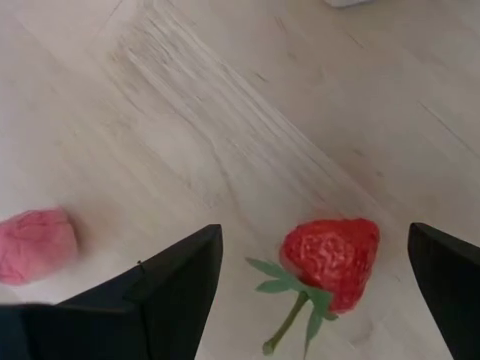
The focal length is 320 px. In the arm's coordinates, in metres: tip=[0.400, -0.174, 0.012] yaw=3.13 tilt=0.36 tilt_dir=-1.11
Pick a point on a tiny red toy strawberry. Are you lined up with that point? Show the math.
Tiny red toy strawberry: at (332, 257)
Going straight down, the gripper lands at: (314, 237)
Offset right in the picture ~ 0.006 m
Offset up in the picture ~ -0.004 m
Picture right, in the arm's axes = (cos(yaw), sin(yaw)) = (cos(3.13), sin(3.13)) = (-1.000, 0.012)
Picture up, in the arm's axes = (-sin(yaw), cos(yaw)) = (-0.012, -1.000)
Move = offset right * picture right + offset up * picture up = 0.006 * (-1.000, 0.012) + (-0.004) * (-0.012, -1.000) = (-0.006, 0.004) m
Goal = tip + move = (0.400, -0.174) + (-0.006, 0.004) = (0.394, -0.170) m
Distance to move = sqrt((-0.006)**2 + 0.004**2) = 0.007 m
Lined up (within 0.02 m)? 0.007 < 0.02, so yes
